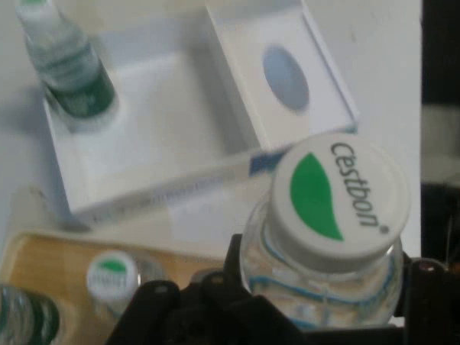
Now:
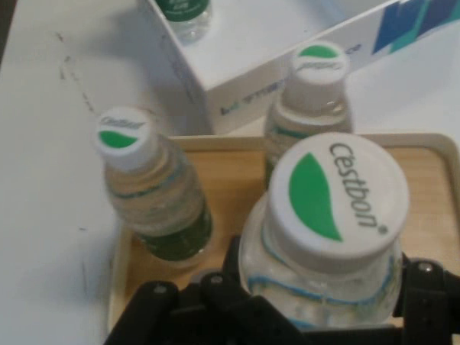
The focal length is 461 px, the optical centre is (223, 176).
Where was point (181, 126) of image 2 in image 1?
[67, 215]
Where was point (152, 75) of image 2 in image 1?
[52, 157]
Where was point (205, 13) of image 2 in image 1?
[107, 110]
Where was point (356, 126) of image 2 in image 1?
[220, 243]
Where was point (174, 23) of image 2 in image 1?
[75, 117]
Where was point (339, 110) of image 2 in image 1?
hidden
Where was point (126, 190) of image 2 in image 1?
out of view
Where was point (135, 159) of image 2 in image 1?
out of view
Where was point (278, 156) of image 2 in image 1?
[100, 312]
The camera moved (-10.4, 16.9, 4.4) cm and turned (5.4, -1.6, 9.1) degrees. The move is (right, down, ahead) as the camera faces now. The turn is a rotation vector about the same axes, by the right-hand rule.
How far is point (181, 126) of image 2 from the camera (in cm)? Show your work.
Same point in image 1: (67, 215)
Lens distortion: small
Without the rotation = (67, 215) rotated by (-5.4, 1.6, -9.1) degrees = (91, 282)
Parallax in y = 282 − 126 = 156 px
Pixels from centre = 282 − 176 = 106 px
Depth = (focal length × move down − pixels from centre × move ahead) / parallax = (461 × 16.9 − 106 × 4.4) / 156 = (7790.9 − 466.4) / 156 = 7324.5 / 156 = 47.0 cm
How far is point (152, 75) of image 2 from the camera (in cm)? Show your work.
Same point in image 1: (52, 157)
Lens distortion: small
Without the rotation = (52, 157) rotated by (-5.4, 1.6, -9.1) degrees = (69, 226)
Parallax in y = 226 − 75 = 151 px
Pixels from centre = 226 − 176 = 50 px
Depth = (focal length × move down − pixels from centre × move ahead) / parallax = (461 × 16.9 − 50 × 4.4) / 151 = (7790.9 − 220) / 151 = 7570.9 / 151 = 50.1 cm
